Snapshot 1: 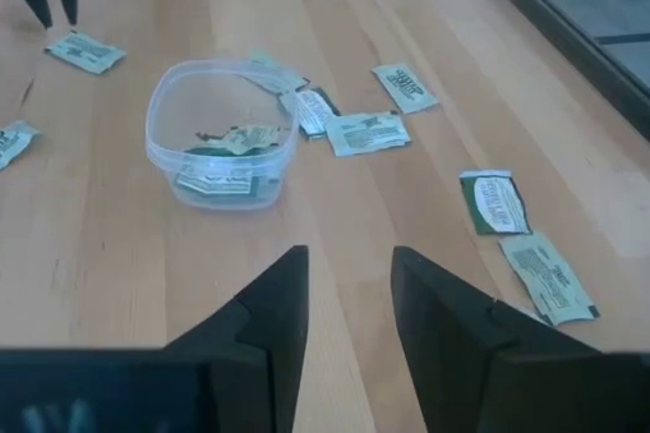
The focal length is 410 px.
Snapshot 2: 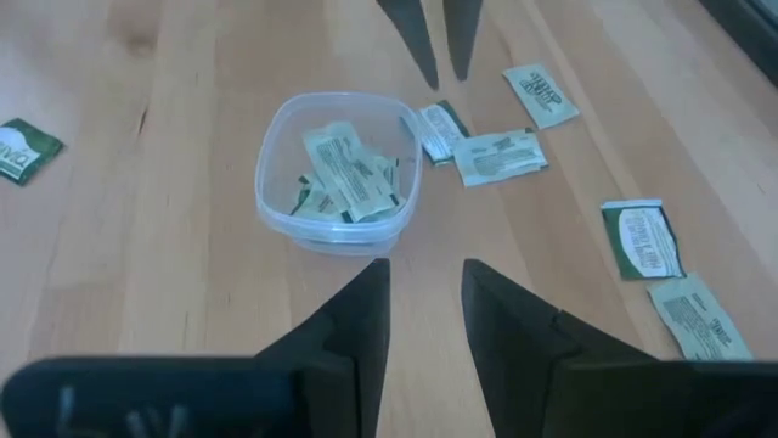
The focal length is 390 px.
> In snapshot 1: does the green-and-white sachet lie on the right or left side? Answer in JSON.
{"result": "right"}
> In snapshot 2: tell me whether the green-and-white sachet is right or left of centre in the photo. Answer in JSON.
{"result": "right"}
